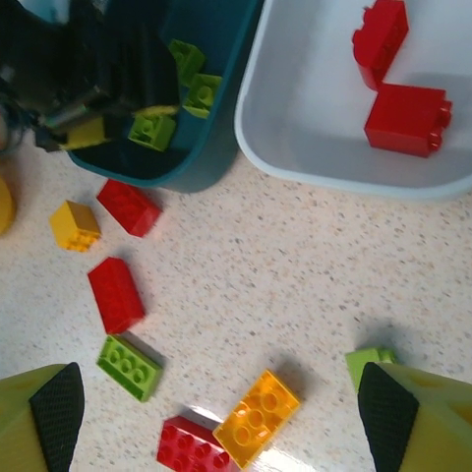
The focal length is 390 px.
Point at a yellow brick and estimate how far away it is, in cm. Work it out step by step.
Pixel: (74, 223)
Edges: (58, 210), (92, 244)
Apparent span = √((92 - 58)² + (244 - 210)²) = 48 px
True span ≈ 4.8 cm
Depth = focal length × true span / apparent span = 390 × 4.8 / 48 = 39.0 cm
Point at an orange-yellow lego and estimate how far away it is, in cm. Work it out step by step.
Pixel: (268, 403)
Edges: (238, 404), (273, 435)
Apparent span = √((273 - 238)² + (435 - 404)²) = 47 px
True span ≈ 3.1 cm
Depth = focal length × true span / apparent span = 390 × 3.1 / 47 = 25.7 cm
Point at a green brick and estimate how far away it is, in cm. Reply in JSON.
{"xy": [131, 369], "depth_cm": 33.3}
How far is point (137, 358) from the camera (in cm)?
33.5
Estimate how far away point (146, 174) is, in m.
0.369
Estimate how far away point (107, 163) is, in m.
0.365
